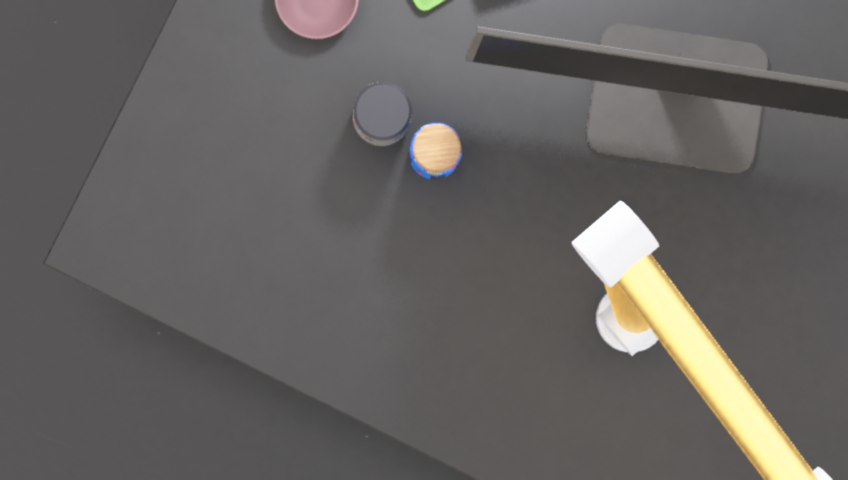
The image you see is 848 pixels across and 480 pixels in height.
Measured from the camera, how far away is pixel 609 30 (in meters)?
4.269

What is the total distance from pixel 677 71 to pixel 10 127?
1363 millimetres

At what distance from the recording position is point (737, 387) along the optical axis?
12.400ft

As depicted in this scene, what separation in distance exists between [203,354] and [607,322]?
3.120ft

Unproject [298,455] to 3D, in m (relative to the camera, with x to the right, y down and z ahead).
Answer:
(-0.186, 0.319, 4.905)

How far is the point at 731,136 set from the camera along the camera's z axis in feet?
14.001

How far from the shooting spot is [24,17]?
492.1cm

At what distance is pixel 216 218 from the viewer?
13.967ft

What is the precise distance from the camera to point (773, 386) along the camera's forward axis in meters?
4.266

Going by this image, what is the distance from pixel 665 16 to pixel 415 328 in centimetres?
51.7

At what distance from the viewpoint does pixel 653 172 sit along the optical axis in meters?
4.273

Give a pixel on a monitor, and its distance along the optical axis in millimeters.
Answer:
[668,91], 4156 millimeters

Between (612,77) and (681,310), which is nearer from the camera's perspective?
(681,310)

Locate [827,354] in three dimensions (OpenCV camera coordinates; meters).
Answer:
(0.520, 0.148, 4.269)

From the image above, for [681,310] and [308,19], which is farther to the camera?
[308,19]

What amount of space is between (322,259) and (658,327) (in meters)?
0.655

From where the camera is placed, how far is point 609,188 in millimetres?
4271
